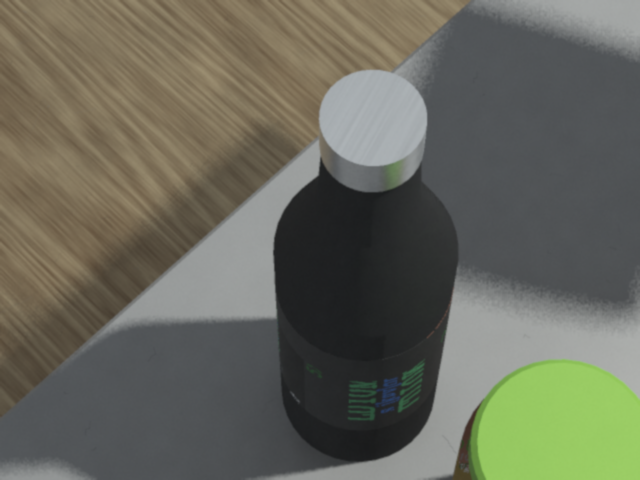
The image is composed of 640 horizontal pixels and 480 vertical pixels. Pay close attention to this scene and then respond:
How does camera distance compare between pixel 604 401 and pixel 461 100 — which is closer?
pixel 604 401

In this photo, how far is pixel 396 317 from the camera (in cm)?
58.8

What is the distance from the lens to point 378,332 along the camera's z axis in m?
0.592

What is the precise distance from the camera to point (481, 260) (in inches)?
29.62

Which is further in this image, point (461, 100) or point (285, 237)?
point (461, 100)

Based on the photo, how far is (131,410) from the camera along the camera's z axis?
72.8 centimetres

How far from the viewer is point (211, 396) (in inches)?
28.73

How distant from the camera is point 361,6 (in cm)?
150.3

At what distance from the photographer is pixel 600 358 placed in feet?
2.414

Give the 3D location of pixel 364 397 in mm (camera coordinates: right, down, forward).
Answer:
(15, 55, 648)

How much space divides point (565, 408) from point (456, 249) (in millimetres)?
61

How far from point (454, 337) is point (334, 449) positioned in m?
0.070

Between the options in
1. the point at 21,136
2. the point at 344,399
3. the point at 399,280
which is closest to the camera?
the point at 399,280

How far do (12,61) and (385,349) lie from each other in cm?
93.4

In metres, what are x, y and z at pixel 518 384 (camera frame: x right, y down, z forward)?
(0.063, 0.046, 0.598)

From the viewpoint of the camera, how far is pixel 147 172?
4.740 ft

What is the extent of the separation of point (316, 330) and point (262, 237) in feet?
0.524
